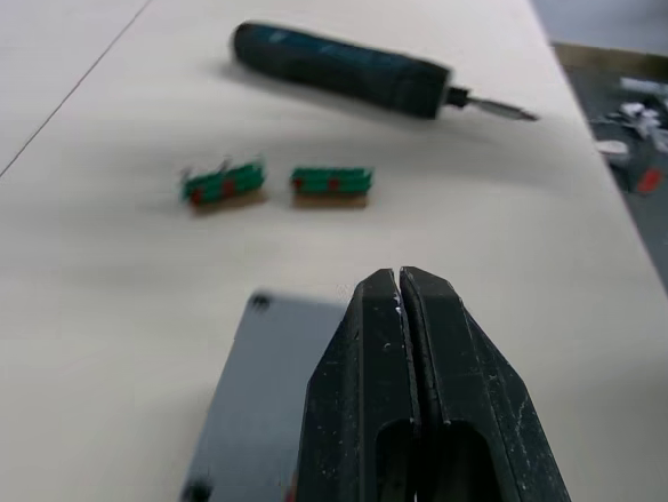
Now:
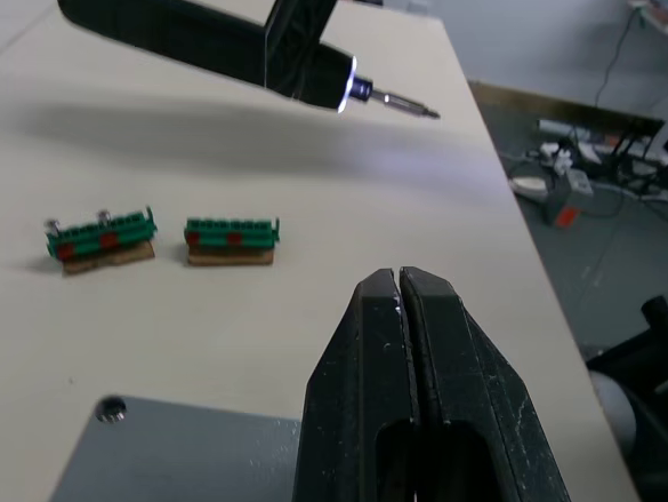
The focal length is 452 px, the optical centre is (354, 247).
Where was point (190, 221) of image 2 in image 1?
[296, 168]
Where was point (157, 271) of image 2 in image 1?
[267, 214]
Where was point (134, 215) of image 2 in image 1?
[249, 165]
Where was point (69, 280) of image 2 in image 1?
[197, 220]
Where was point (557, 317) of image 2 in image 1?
[638, 257]
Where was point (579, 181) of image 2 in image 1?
[666, 142]
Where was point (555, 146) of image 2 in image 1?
[638, 106]
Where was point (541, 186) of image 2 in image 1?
[622, 150]
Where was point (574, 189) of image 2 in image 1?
[660, 150]
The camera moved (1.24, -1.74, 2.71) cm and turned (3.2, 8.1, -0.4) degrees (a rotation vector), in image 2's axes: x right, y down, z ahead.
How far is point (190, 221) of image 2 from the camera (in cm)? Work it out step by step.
In image 1: (296, 168)
Lens distortion: small
With the camera's turn undone = (296, 168) rotated by (-3.2, -8.1, 0.4) degrees = (231, 191)
Parallax in x = 231 - 190 = 41 px
Pixels from centre = 231 - 354 = -123 px
Depth = (focal length · move right - pixels from centre · move ahead) / parallax = (452 · 1.24 - (-123) · 2.71) / 41 = (560.48 - (-333.33)) / 41 = 893.81 / 41 = 21.8 cm
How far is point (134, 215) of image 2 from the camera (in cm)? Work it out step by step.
In image 1: (249, 165)
Lens distortion: small
With the camera's turn undone = (249, 165) rotated by (-3.2, -8.1, 0.4) degrees = (181, 187)
Parallax in x = 181 - 134 = 47 px
Pixels from centre = 181 - 354 = -173 px
Depth = (focal length · move right - pixels from centre · move ahead) / parallax = (452 · 1.24 - (-173) · 2.71) / 47 = (560.48 - (-468.83)) / 47 = 1029.31 / 47 = 21.9 cm
